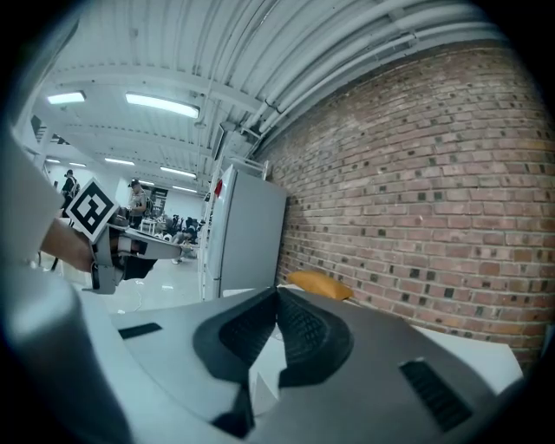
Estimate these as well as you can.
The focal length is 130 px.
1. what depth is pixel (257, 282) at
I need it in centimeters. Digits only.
105.5
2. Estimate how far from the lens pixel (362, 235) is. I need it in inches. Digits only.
26.0
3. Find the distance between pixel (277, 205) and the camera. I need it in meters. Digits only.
1.151
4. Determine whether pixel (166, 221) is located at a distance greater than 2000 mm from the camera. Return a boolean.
True
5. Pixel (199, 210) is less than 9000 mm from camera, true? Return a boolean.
True
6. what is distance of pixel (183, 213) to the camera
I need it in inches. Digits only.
159.5
